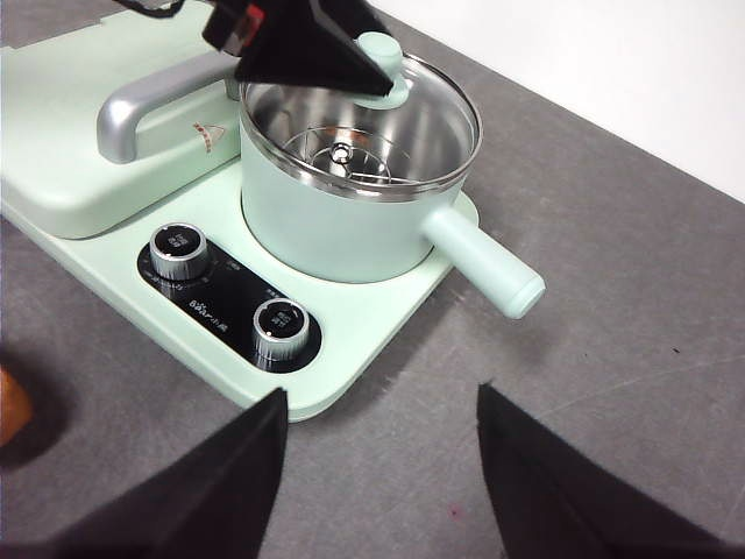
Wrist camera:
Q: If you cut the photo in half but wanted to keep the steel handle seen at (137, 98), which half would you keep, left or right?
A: left
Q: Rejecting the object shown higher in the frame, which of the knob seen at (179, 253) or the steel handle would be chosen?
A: the knob
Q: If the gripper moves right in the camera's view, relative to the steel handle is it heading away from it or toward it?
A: away from it
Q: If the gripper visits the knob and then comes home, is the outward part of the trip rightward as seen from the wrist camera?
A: no
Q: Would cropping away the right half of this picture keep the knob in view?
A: yes
